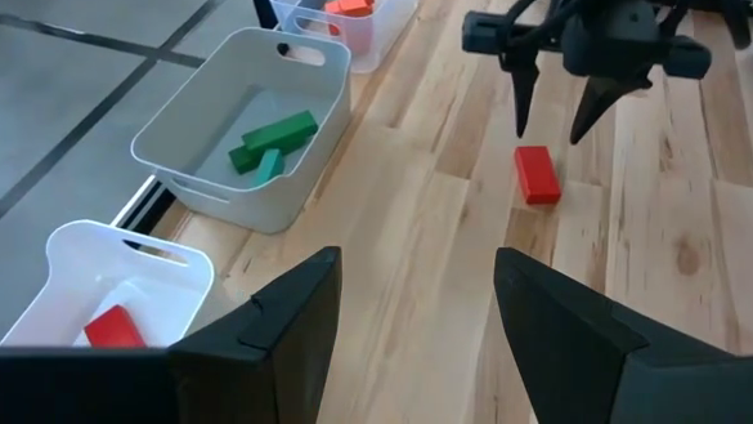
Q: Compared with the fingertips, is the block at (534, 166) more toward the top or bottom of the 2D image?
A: The block at (534, 166) is nearer the top of the 2D image than the fingertips.
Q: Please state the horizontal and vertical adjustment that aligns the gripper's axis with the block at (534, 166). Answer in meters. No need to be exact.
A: It's 0.13m right and 0.06m down.
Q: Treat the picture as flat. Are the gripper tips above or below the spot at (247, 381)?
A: In the picture, the gripper tips are above the spot at (247, 381).
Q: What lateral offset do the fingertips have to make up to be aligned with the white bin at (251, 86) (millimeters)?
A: Roughly 170mm left.
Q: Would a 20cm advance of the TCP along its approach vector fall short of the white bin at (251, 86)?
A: Yes.
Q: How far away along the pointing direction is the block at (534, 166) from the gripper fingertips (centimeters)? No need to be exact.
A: The block at (534, 166) is 30cm ahead.
